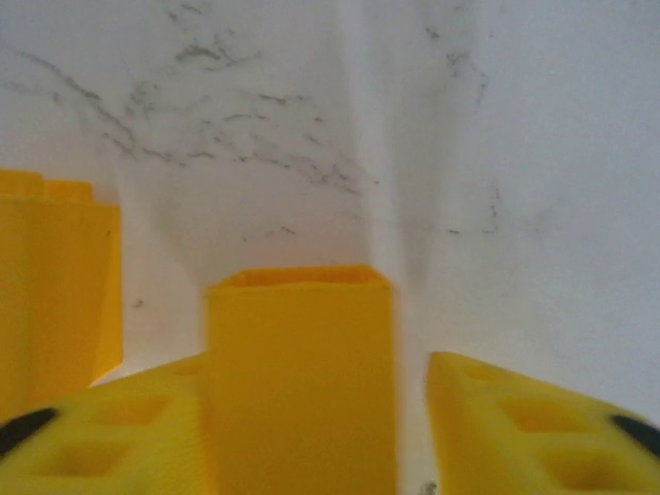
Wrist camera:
Along the camera's viewing axis, the spot at pixel (572, 178) is 96 millimeters out.
The spot at pixel (154, 111) and the spot at pixel (98, 21) are 25 millimeters apart.
The camera sees the spot at pixel (98, 21) at a depth of 93 millimeters.
In terms of distance to the camera, between the spot at pixel (52, 213) and the spot at pixel (328, 39) the larger belongs to the spot at pixel (328, 39).
